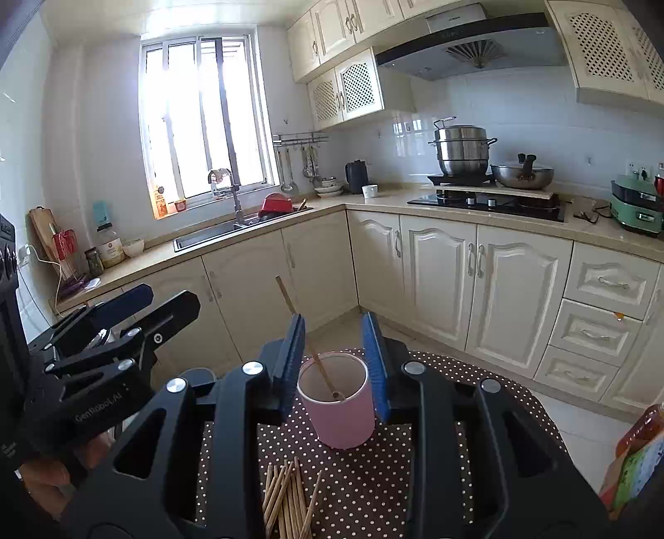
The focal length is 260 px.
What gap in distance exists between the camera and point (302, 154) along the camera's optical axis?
1.894 m

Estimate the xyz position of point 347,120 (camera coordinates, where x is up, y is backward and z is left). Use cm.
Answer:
(94.3, -160.7, -9.4)

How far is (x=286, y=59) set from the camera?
63.26 inches

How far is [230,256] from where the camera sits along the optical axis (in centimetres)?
115.2

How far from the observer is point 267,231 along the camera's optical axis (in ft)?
4.085

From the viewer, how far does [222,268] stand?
1.134 metres

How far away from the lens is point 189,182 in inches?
59.95

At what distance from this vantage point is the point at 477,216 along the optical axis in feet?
2.873

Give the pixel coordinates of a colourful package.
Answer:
[639, 460]

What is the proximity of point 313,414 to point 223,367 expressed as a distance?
1218mm

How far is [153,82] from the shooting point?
114.7cm

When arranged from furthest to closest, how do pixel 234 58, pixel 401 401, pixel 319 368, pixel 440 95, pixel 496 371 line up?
pixel 234 58 > pixel 440 95 > pixel 496 371 > pixel 319 368 > pixel 401 401

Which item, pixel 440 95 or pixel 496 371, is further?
pixel 440 95

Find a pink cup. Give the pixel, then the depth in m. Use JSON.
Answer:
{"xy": [338, 419], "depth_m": 0.232}

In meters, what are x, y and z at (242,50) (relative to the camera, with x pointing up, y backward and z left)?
(1.683, -1.499, 0.751)

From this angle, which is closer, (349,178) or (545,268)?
(545,268)

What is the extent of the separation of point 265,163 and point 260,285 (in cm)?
102.7

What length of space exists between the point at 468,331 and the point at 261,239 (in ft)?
3.644

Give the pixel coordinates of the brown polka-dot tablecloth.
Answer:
[391, 477]

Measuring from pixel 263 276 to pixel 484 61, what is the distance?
1.604 metres
